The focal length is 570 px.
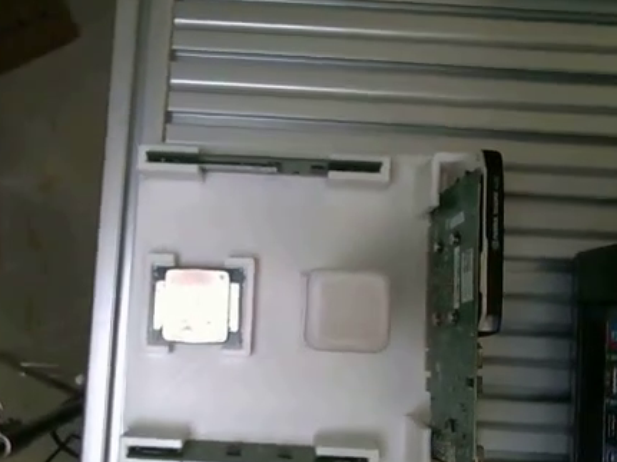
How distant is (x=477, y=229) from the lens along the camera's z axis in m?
0.275

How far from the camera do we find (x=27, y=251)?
118.0 cm

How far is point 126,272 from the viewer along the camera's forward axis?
346 millimetres

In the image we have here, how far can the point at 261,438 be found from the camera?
324 mm

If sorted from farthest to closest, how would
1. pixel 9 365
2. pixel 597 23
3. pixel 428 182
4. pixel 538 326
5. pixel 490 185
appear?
1. pixel 9 365
2. pixel 597 23
3. pixel 538 326
4. pixel 428 182
5. pixel 490 185

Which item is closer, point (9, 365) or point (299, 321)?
point (299, 321)

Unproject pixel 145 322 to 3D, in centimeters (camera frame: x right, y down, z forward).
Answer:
(-9.5, 5.4, 32.2)

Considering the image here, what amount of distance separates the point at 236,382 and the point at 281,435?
4.1 cm

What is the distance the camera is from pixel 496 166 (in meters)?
0.283

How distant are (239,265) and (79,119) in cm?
104.5

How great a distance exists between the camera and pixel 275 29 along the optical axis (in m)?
0.371

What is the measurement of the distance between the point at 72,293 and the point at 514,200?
103.0 cm

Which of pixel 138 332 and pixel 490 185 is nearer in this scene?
pixel 490 185

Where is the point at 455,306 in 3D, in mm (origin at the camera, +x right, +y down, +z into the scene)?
(74, 39, 288)

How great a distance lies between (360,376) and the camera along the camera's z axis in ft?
1.087

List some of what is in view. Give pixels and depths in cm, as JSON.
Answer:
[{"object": "white fixture", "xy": [277, 238], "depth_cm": 34.2}, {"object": "ram", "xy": [264, 165], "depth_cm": 33.1}, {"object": "processor", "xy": [198, 303], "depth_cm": 32.1}]

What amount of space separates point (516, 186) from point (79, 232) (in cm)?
103.0

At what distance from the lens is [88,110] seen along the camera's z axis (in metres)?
1.231
